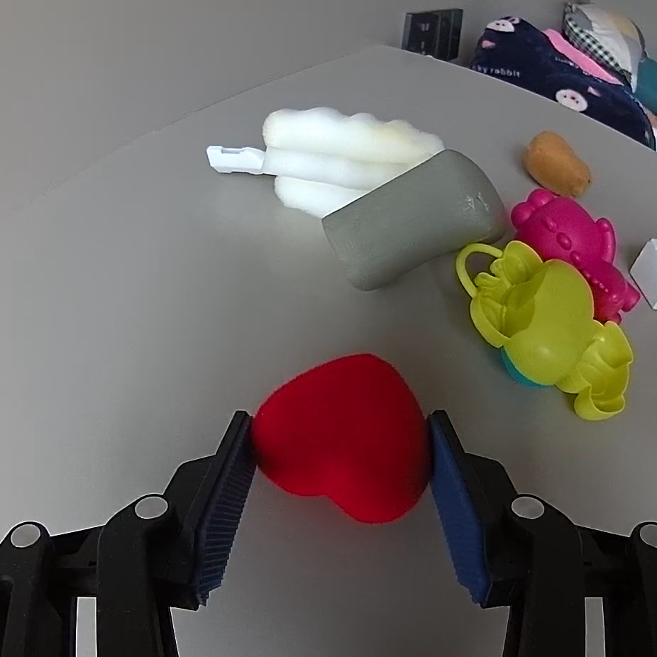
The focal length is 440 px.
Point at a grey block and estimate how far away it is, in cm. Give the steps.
Location: (445, 206)
Endpoints: (393, 179), (434, 257)
Apparent size = sqrt((434 - 393)^2 + (257 - 179)^2) = 88 px
True size ≈ 3.0 cm
Distance = focal length * true size / apparent size = 440 * 3.0 / 88 = 15.0 cm
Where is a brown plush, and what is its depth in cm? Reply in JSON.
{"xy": [551, 160], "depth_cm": 22.1}
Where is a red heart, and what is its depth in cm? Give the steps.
Location: (342, 433)
Endpoints: (268, 397), (429, 464)
Apparent size = sqrt((429 - 268)^2 + (464 - 397)^2) = 174 px
True size ≈ 4.4 cm
Distance = focal length * true size / apparent size = 440 * 4.4 / 174 = 11.1 cm
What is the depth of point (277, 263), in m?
0.178
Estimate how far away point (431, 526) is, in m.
0.115
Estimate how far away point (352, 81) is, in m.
0.324
